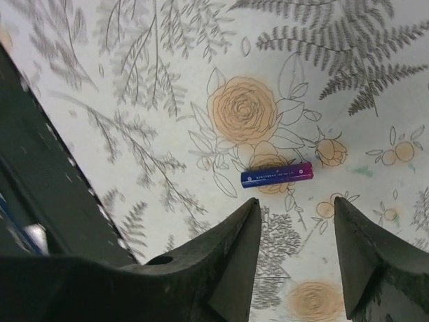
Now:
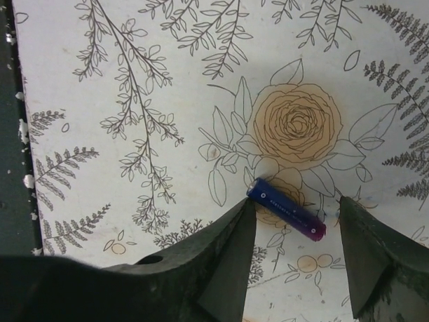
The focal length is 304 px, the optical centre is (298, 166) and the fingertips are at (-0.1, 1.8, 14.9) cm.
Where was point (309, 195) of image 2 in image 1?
[287, 155]
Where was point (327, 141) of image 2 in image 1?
[270, 108]
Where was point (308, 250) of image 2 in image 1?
[317, 197]
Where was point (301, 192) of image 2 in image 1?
[280, 155]
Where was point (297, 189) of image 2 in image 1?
[275, 154]
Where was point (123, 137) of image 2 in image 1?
[152, 184]
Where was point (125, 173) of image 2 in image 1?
[167, 208]
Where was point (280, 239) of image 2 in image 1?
[291, 200]
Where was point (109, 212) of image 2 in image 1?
[175, 241]
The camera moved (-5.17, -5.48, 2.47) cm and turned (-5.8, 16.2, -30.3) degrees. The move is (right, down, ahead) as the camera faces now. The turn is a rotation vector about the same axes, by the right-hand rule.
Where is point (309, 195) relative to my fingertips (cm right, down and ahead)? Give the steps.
Same point in image 1: (287, 155)
Lens distortion: small
Corrected for the turn = (287, 155) rotated by (5.8, -16.2, 30.3) degrees = (217, 96)
Parallax in y = 96 - 195 = -99 px
Pixels from centre = 96 - 166 = -70 px
Depth = (focal length * move down - pixels from centre * move ahead) / parallax = (304 * (-5.48) - (-70) * 2.47) / (-99) = (-1665.92 - (-172.9)) / (-99) = -1493.02 / (-99) = 15.1 cm
Right of the camera = (x - centre x) * depth / focal length = (309 - 298) * 15.1 / 304 = 0.5 cm
Down from the camera = (y - centre y) * depth / focal length = (195 - 166) * 15.1 / 304 = 1.4 cm
From the fingertips = (right, down, depth) - fingertips = (0.5, 1.4, 15.1) - (-0.1, 1.8, 14.9) = (0.6, -0.4, 0.2) cm
If I closed now, would that point be between the fingertips? yes
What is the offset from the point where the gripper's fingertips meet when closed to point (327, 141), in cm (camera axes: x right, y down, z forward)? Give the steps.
Same point in image 1: (270, 108)
Lens distortion: small
Corrected for the turn = (270, 108) rotated by (5.8, -16.2, 30.3) degrees = (226, 42)
Parallax in x = 226 - 327 = -101 px
Pixels from centre = 226 - 298 = -72 px
Depth = (focal length * move right - pixels from centre * move ahead) / parallax = (304 * (-5.17) - (-72) * 2.47) / (-101) = (-1571.68 - (-177.84)) / (-101) = -1393.84 / (-101) = 13.8 cm
Right of the camera = (x - centre x) * depth / focal length = (327 - 298) * 13.8 / 304 = 1.3 cm
Down from the camera = (y - centre y) * depth / focal length = (141 - 166) * 13.8 / 304 = -1.1 cm
From the fingertips = (right, down, depth) - fingertips = (1.3, -1.1, 13.8) - (-0.1, 1.8, 14.9) = (1.4, -2.9, -1.1) cm
If I closed now, would that point be between the fingertips? no
